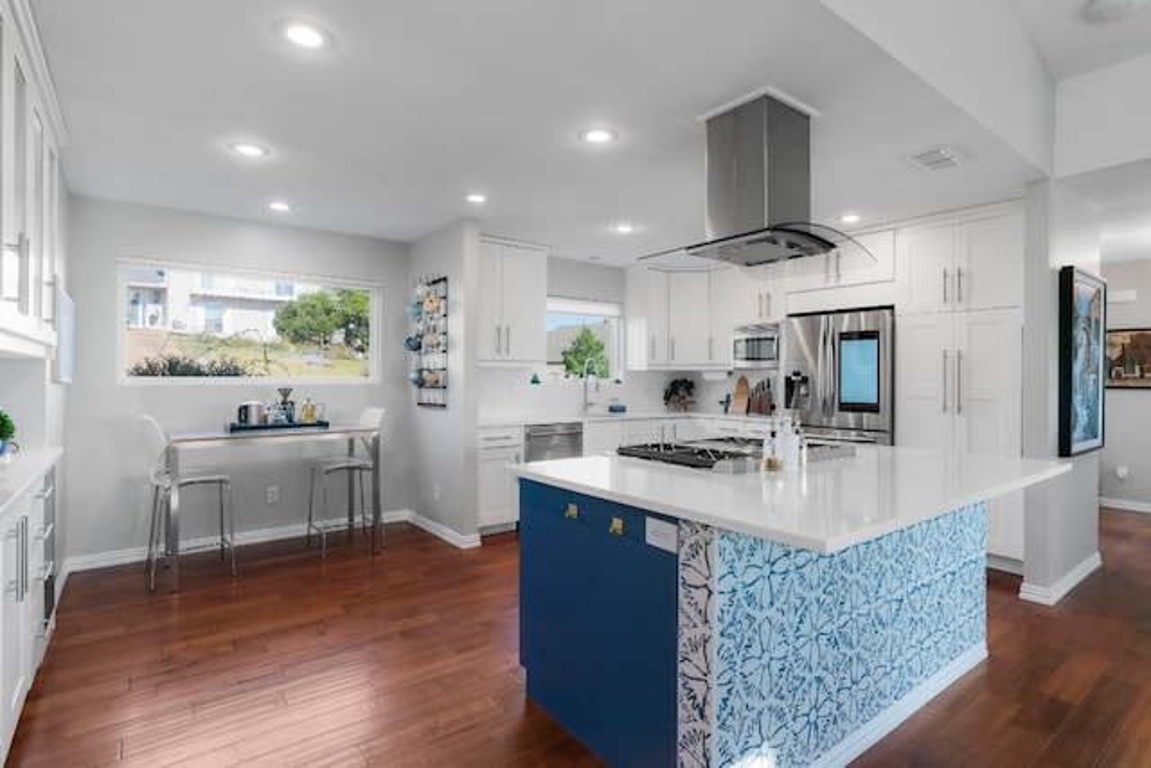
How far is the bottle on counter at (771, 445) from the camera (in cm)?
237.1
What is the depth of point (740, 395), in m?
6.000
